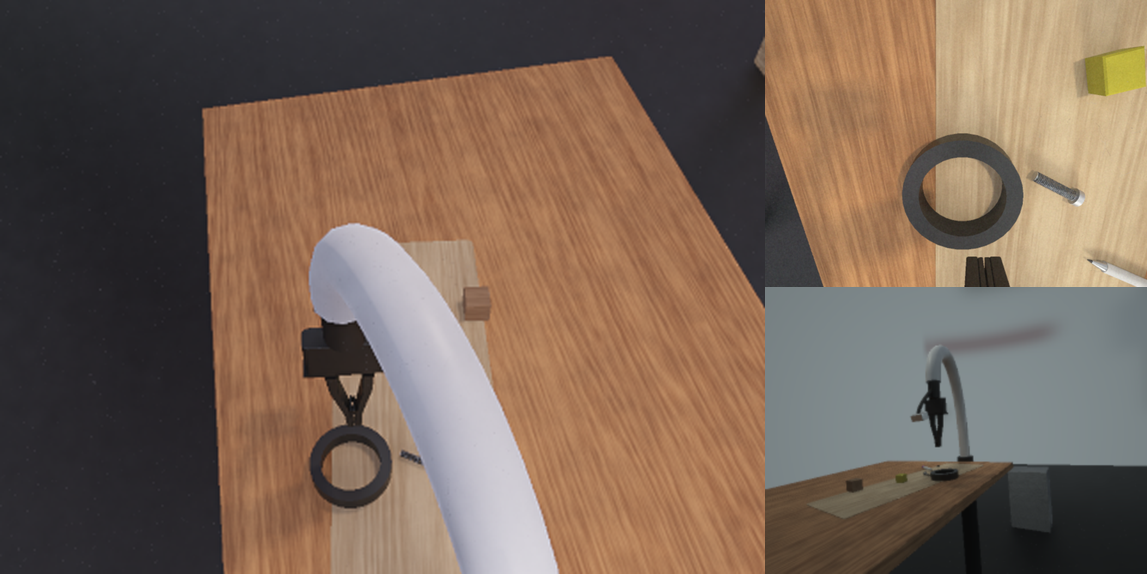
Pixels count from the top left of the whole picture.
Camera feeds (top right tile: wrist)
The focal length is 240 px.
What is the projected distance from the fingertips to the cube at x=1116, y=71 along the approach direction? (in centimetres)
Approx. 8.7 centimetres.
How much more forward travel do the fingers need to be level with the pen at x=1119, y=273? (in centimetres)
10.6 centimetres.
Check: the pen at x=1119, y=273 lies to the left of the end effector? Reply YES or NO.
NO
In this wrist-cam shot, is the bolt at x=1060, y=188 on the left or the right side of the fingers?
It's right for the bolt at x=1060, y=188.
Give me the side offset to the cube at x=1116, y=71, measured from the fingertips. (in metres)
That's 0.100 metres right.
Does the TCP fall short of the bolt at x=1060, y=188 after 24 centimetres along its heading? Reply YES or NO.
NO
